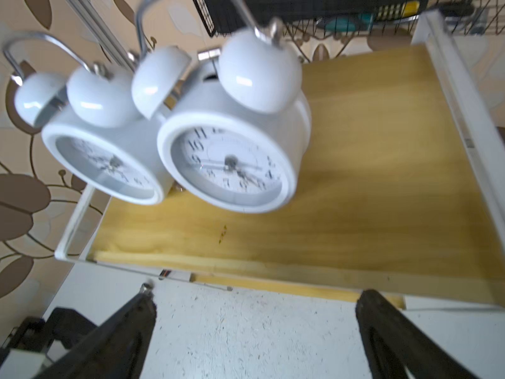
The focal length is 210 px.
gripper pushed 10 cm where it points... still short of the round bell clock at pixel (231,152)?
no
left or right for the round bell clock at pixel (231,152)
left
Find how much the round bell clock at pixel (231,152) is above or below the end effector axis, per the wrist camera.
up: 5.0 cm
